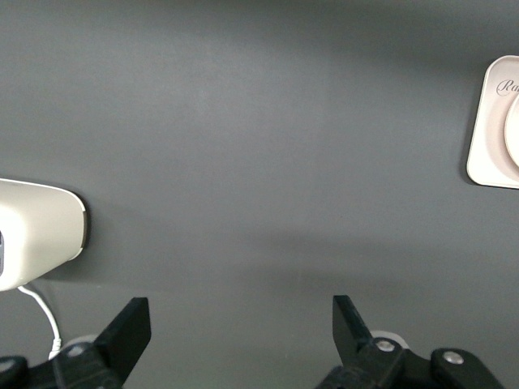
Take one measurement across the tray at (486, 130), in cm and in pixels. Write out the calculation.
Actual span ≈ 21.4 cm
Edge pixels: (492, 62), (492, 186)
Span in the image = 186 − 62 = 124 px
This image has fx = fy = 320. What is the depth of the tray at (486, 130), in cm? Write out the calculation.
Distance = focal length × actual span / span in the image = 320 × 21.4 / 124 = 55.2 cm
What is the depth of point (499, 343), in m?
0.614
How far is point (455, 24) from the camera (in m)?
0.525
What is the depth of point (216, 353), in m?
0.622
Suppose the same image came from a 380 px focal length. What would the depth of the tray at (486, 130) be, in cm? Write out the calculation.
Distance = focal length × actual span / span in the image = 380 × 21.4 / 124 = 65.6 cm
